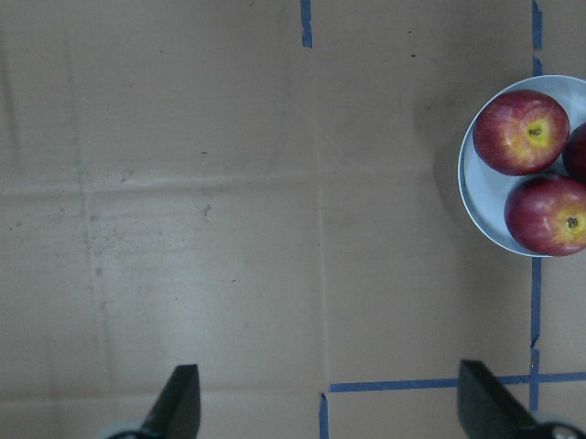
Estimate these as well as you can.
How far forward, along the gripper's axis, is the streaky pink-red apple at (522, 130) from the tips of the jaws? Approx. 22.6 cm.
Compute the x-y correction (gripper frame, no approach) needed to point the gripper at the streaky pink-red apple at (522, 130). Go 18.5 cm to the right and 11.5 cm up.
